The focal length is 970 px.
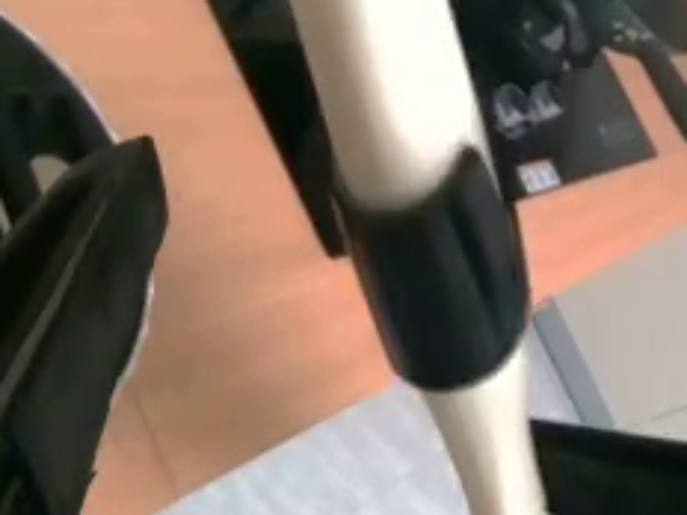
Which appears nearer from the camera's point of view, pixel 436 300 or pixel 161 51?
pixel 436 300

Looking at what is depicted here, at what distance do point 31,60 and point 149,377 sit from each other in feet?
0.858

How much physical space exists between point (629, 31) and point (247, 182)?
523 mm

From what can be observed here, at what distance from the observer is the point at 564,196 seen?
0.950 metres

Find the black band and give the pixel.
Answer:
[436, 258]

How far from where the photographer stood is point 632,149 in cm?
114.6

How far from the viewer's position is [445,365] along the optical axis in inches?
4.61

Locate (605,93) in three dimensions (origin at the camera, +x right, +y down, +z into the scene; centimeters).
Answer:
(31.7, -20.0, 113.1)

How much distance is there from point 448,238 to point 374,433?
178.1 cm

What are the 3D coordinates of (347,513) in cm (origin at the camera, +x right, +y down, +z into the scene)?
(1.1, 45.1, 173.6)

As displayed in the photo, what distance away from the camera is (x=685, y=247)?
6.475 ft

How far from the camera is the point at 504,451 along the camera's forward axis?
12.8 centimetres

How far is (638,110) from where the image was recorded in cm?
120.8

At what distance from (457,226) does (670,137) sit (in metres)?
1.251

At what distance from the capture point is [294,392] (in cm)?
56.8

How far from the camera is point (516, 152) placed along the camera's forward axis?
0.894 metres
